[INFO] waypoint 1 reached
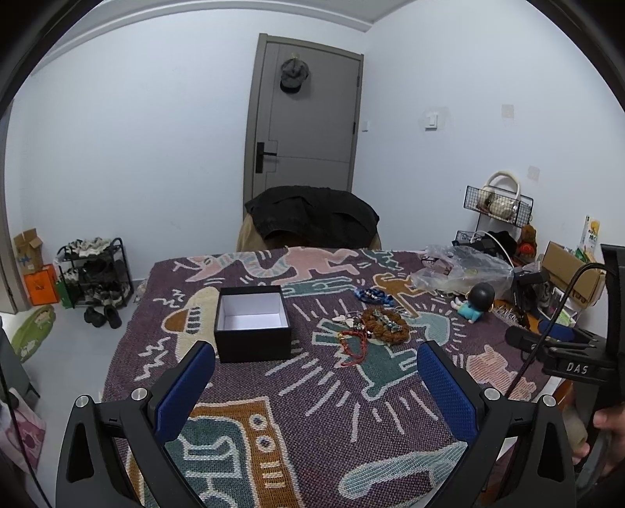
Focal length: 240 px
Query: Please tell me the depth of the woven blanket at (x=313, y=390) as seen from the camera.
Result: The woven blanket at (x=313, y=390) sits about 286 mm away.
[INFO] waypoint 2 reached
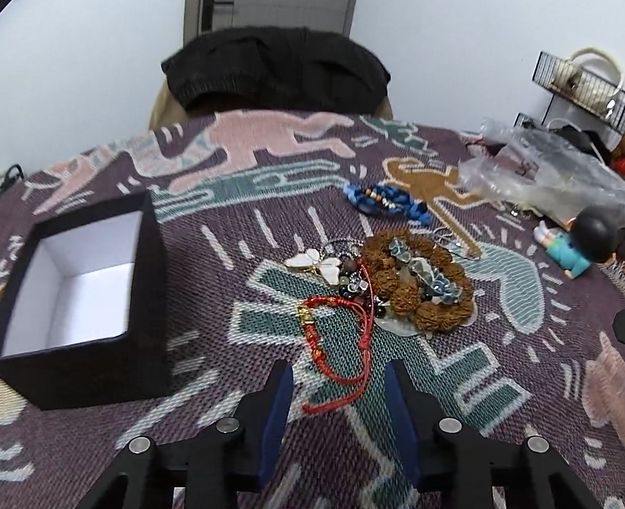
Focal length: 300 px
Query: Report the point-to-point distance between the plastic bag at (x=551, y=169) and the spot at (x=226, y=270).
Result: Estimated: 379 mm.
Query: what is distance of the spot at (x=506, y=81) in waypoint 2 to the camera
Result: It's roughly 701 mm from the lens.
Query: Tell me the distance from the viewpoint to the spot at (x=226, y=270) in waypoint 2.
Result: That's 212 mm.
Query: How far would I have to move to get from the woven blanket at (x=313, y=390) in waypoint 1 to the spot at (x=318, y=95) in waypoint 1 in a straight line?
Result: Best guess: 1943 mm.
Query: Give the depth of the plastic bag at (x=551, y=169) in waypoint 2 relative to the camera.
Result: Its depth is about 278 mm.
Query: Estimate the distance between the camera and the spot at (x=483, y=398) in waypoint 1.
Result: 63 mm, roughly.
